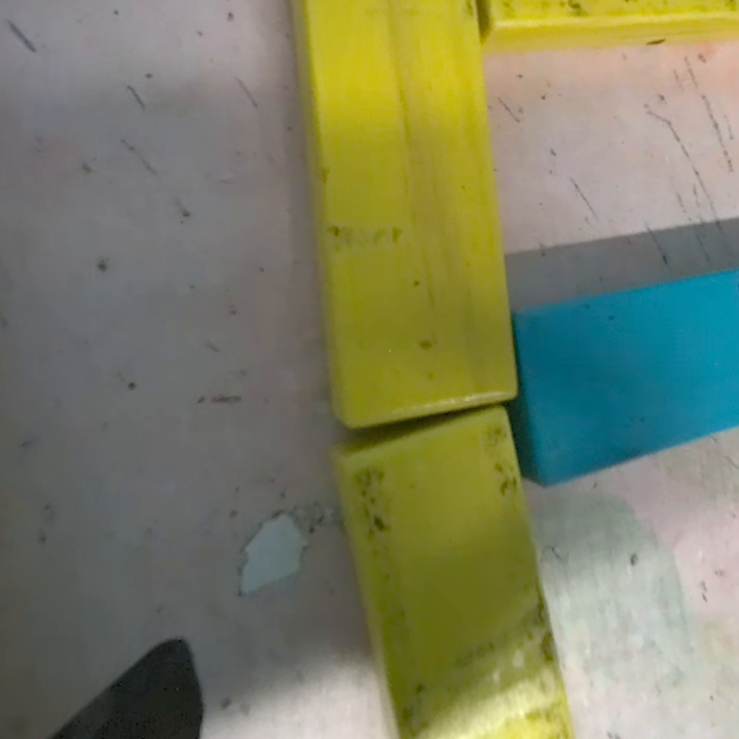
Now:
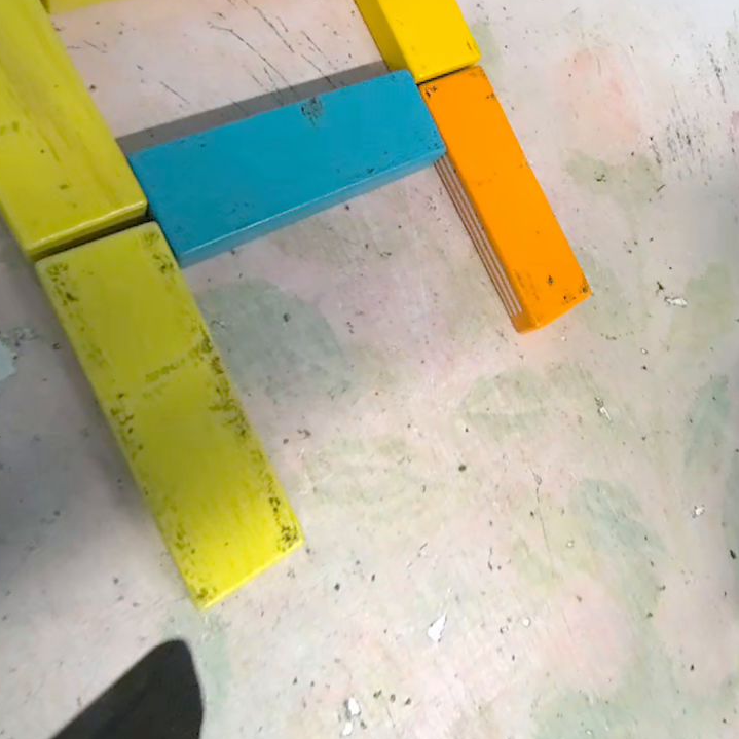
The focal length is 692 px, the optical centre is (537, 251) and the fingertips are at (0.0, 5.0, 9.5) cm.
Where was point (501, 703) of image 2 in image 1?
out of view
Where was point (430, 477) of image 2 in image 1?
out of view
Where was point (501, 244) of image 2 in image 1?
out of view
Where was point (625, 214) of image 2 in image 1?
out of view
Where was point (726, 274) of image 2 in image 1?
out of view
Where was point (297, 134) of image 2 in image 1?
[726, 319]
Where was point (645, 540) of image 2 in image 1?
out of view
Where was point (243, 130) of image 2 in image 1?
[663, 301]
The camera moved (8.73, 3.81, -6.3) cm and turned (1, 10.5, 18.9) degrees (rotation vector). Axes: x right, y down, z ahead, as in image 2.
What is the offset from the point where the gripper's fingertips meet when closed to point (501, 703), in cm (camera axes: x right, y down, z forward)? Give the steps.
Match in image 1: out of view, so can't triangulate
Depth ≈ 21.5 cm
Right of the camera ≈ -1.1 cm
Down from the camera ≈ 13.1 cm
From the fingertips = (right, down, depth) - fingertips = (-1.1, 13.1, 21.5) - (0.0, 5.0, 9.5) = (-1.1, 8.1, 12.0) cm
Between the fingers? no
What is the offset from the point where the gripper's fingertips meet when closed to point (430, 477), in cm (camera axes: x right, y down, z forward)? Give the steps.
Match in image 1: out of view, so can't triangulate
Depth ≈ 21.9 cm
Right of the camera ≈ -3.4 cm
Down from the camera ≈ 6.6 cm
From the fingertips = (right, down, depth) - fingertips = (-3.4, 6.6, 21.9) - (0.0, 5.0, 9.5) = (-3.4, 1.6, 12.4) cm
Between the fingers? no
